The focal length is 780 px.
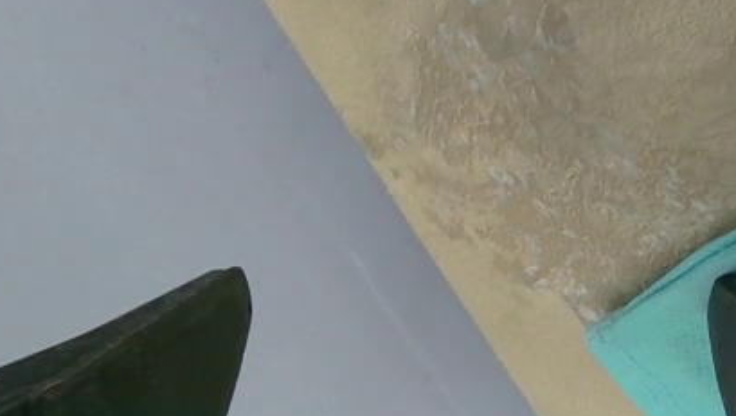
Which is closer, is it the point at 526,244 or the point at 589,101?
the point at 589,101

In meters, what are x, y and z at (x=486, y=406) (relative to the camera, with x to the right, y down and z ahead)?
(0.042, 0.069, 0.274)

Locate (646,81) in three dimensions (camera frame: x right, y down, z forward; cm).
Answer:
(4.6, -2.1, 12.2)

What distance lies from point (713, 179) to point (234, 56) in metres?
0.139

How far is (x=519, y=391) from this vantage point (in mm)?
262

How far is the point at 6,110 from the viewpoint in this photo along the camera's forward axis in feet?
0.658

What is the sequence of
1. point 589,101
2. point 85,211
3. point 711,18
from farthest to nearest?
point 85,211
point 589,101
point 711,18

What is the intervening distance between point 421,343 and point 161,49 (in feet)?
0.397

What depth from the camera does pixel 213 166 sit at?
0.740ft

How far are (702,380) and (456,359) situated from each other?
10.9cm

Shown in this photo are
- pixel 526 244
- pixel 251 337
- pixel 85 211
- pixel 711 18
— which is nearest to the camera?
pixel 711 18

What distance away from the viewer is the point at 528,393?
24.7 cm

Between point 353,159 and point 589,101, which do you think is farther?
point 353,159

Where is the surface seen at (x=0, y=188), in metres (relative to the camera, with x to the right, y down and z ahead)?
(-0.085, -0.005, 0.202)

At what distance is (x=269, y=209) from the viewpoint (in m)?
0.234

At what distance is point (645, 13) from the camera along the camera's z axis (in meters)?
0.113

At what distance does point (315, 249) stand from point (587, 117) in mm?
121

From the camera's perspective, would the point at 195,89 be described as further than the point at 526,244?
Yes

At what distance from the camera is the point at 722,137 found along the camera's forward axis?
0.118 m

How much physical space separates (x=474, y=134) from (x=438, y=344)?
111 mm

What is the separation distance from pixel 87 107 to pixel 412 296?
109mm

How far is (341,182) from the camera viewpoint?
236 mm

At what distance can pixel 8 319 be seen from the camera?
0.205 m
